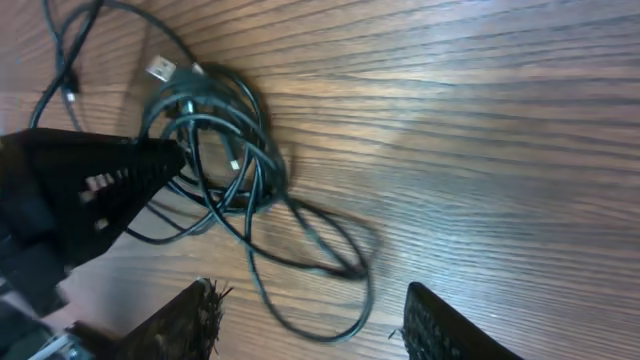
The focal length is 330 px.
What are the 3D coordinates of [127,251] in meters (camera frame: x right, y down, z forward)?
(-0.219, 0.084, 0.372)

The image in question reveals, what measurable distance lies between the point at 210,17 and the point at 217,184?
0.12m

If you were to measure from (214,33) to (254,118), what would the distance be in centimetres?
6.5

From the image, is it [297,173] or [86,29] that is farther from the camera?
[86,29]

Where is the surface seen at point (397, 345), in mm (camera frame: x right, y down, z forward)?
(59, 122, 236)

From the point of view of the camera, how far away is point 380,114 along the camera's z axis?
0.18 metres

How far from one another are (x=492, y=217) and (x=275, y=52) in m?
0.16

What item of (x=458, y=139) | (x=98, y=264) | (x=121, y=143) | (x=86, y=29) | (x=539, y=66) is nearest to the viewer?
(x=539, y=66)

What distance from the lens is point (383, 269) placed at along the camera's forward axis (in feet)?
0.72

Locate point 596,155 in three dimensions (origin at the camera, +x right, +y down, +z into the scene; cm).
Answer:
(12.7, -1.0, 14.6)

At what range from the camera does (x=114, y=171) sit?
183 mm

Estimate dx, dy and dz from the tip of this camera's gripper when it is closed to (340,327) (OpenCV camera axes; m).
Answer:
(0.019, 0.083, 0.161)

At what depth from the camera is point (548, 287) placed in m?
0.17

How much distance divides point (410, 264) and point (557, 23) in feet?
0.48

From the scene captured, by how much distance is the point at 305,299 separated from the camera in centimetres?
26.4

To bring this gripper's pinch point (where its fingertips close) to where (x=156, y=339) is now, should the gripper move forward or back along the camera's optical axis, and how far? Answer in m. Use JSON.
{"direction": "back", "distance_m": 0.033}

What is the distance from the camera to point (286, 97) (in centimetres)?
20.9

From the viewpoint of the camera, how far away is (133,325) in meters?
0.43

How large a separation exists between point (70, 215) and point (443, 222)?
201 mm

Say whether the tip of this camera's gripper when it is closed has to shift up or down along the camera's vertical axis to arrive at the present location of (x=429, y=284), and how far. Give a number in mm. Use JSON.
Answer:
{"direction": "down", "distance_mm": 33}

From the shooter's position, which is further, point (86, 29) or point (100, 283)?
point (100, 283)

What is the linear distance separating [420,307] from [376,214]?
128 millimetres

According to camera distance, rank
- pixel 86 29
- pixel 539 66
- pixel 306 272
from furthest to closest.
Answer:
1. pixel 86 29
2. pixel 306 272
3. pixel 539 66

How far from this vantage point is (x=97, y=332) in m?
0.50

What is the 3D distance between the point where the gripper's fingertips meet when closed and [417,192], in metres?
0.12

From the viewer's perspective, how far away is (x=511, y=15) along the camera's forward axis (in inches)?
5.63

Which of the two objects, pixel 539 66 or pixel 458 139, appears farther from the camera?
pixel 458 139
